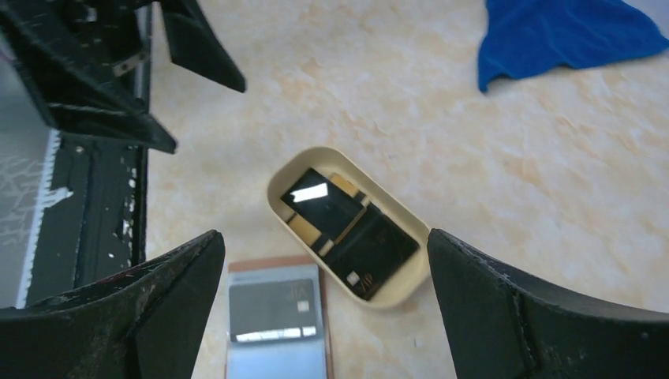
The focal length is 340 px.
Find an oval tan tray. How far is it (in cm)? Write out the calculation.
Position in the image: (321, 158)
Opposite edges: (289, 161), (416, 288)
Span in the image = √((416 - 289)² + (288 - 161)²) = 180 px
True span ≈ 19.2 cm
Depth = focal length × true span / span in the image = 340 × 19.2 / 180 = 36.3 cm
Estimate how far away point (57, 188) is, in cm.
43.8
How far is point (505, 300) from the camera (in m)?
0.085
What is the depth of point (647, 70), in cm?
44.1
